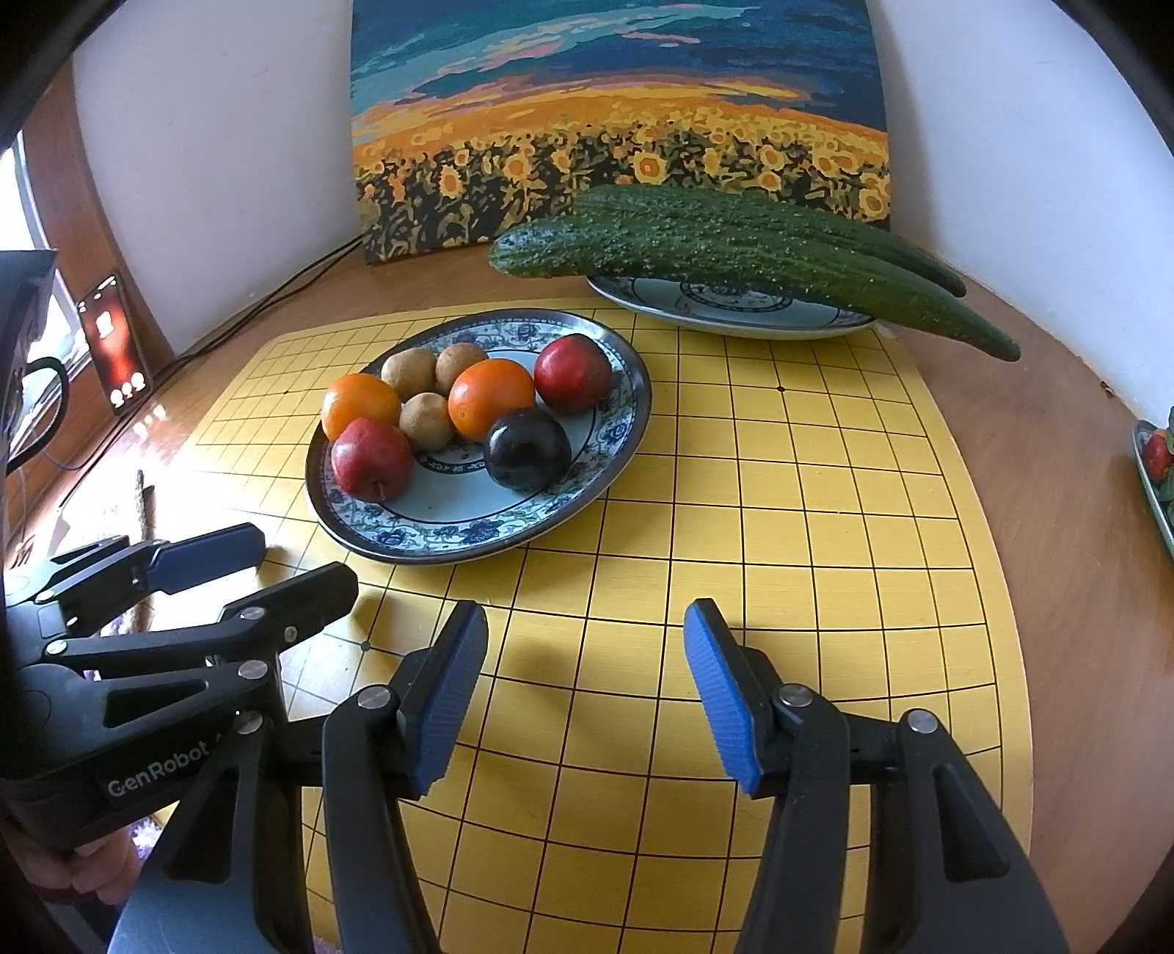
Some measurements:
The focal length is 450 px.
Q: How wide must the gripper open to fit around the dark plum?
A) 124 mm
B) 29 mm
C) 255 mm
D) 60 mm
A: B
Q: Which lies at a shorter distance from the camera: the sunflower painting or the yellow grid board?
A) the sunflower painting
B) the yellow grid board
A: B
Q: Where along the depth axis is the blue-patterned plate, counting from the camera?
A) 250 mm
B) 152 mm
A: B
